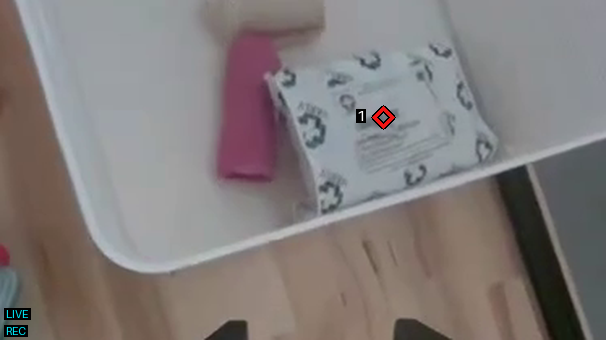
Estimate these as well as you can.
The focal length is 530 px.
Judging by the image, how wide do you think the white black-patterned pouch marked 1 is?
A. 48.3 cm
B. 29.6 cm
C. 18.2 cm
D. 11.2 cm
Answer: D
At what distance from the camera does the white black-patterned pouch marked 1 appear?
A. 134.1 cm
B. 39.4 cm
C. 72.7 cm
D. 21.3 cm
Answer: B
